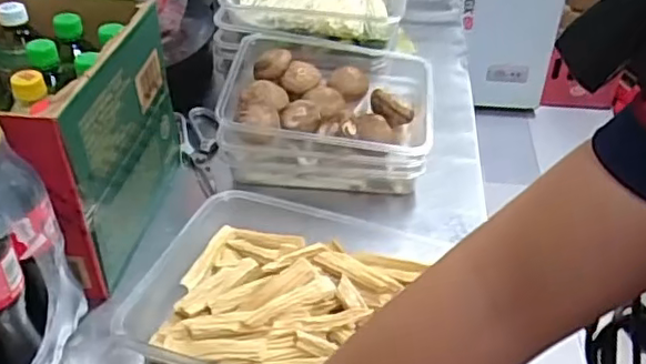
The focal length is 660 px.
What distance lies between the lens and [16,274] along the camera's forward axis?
542 mm

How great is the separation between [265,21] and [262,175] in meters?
0.243

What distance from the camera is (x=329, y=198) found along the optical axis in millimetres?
861

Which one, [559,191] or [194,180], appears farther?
[194,180]

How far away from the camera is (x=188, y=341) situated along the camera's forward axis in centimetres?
63.0

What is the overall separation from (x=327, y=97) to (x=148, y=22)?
0.244 meters

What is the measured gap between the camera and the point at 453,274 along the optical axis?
31.6 centimetres

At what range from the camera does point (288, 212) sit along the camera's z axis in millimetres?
776

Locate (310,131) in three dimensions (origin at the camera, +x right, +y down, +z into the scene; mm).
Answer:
(-16, -61, 805)

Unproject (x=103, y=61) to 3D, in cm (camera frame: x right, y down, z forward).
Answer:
(-21.0, -11.5, 63.3)

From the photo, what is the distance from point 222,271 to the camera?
2.323 ft

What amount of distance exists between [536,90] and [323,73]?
5.068 feet

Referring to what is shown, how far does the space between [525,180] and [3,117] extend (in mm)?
2033

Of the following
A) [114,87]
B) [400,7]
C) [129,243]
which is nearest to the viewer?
[114,87]

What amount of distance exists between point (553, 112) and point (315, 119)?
1.706 meters

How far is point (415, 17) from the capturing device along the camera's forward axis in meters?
1.195

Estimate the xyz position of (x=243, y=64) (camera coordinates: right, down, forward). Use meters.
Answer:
(-0.110, -0.163, 0.919)

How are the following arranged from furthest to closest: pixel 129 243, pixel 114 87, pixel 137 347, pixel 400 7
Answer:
pixel 400 7
pixel 129 243
pixel 114 87
pixel 137 347

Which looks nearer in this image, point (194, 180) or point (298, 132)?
point (298, 132)

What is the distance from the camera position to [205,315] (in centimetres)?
65.0

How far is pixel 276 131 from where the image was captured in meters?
0.800

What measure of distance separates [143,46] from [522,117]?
182.1 cm

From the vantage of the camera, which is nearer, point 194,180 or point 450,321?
point 450,321
